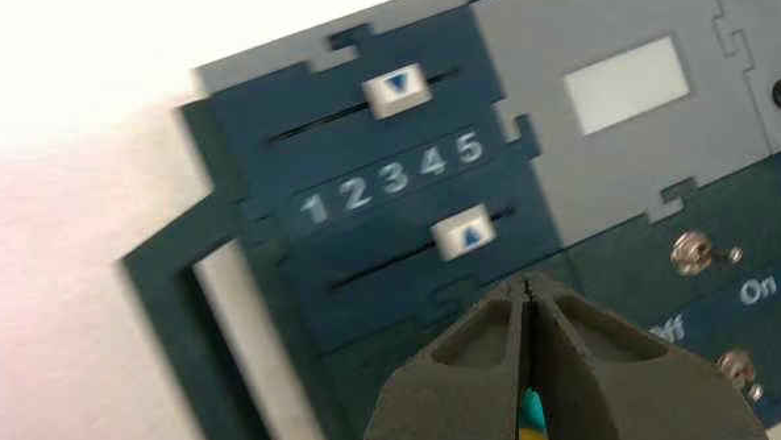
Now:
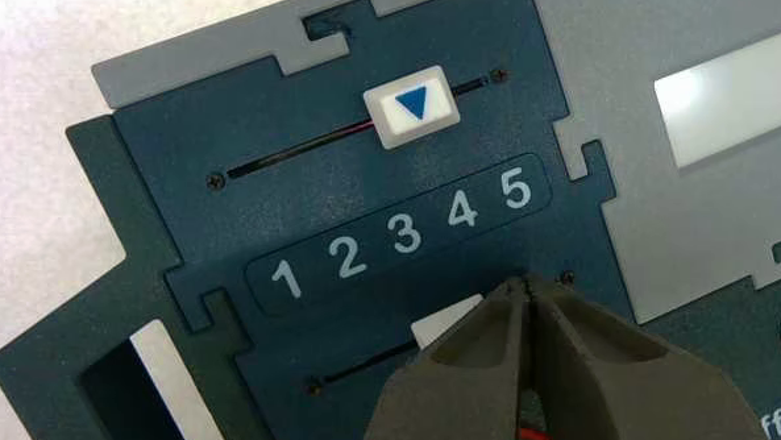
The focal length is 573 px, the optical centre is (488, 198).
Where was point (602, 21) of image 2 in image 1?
[524, 36]
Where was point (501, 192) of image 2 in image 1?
[460, 150]
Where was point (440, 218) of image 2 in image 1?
[419, 166]
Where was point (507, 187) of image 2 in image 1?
[464, 146]
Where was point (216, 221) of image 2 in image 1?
[270, 168]
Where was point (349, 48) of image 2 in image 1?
[357, 55]
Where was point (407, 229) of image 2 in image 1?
[396, 175]
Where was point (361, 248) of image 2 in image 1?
[367, 186]
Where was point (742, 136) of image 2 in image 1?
[629, 112]
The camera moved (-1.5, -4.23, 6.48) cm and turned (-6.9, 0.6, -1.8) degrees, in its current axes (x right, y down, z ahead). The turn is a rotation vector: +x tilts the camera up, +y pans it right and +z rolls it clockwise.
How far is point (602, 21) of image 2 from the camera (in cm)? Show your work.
Same point in image 1: (524, 36)
Lens distortion: small
Without the rotation = (524, 36) rotated by (6.9, -0.6, 1.8) degrees = (526, -40)
Parallax in x = 526 − 602 = -76 px
Pixels from centre = 526 − 488 = 38 px
Depth = (focal length × move right − pixels from centre × move ahead) / parallax = (573 × (-1.5) − 38 × 6.48) / (-76) = (-859.5 − 246.24) / (-76) = -1105.74 / (-76) = 14.5 cm
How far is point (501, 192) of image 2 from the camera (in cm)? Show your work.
Same point in image 1: (460, 150)
Lens distortion: small
Without the rotation = (460, 150) rotated by (6.9, -0.6, 1.8) degrees = (456, 78)
Parallax in y = 78 − 192 = -114 px
Pixels from centre = 78 − 198 = -120 px
Depth = (focal length × move down − pixels from centre × move ahead) / parallax = (573 × (-4.23) − (-120) × 6.48) / (-114) = (-2423.79 − (-777.6)) / (-114) = -1646.19 / (-114) = 14.4 cm
